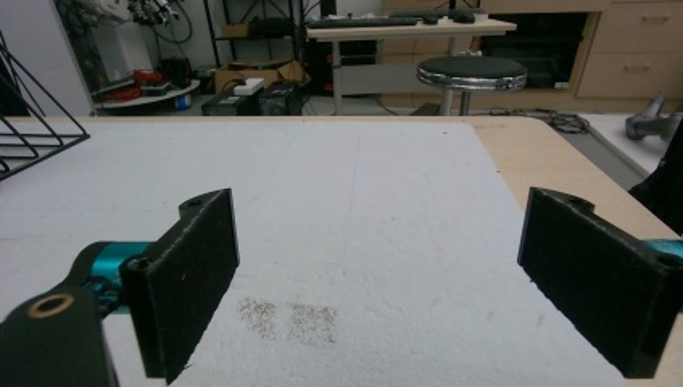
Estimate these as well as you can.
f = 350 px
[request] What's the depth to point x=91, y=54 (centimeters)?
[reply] 249.8
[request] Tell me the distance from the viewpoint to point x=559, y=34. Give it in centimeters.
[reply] 220.1
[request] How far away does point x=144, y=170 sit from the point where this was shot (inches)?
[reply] 12.9
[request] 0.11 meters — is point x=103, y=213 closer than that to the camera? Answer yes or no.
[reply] No.
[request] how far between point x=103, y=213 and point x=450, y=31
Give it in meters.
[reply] 1.372
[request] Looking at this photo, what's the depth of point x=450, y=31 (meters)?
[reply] 1.328
